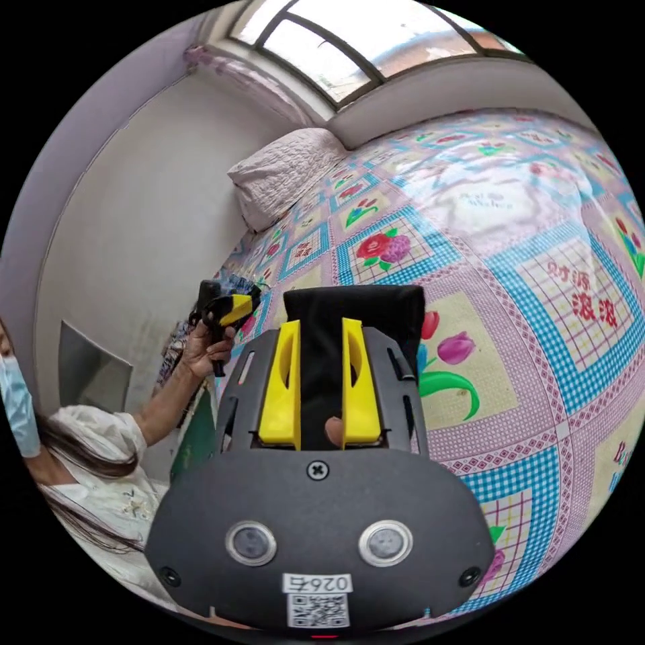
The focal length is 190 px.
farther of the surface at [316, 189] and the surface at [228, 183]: The surface at [228, 183].
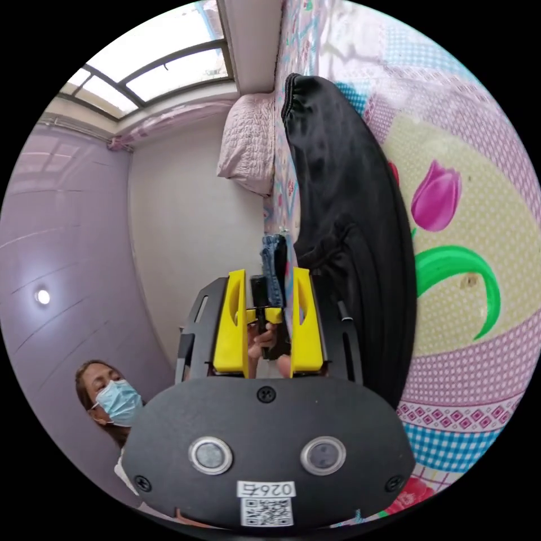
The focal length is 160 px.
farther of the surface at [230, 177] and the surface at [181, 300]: The surface at [181, 300].
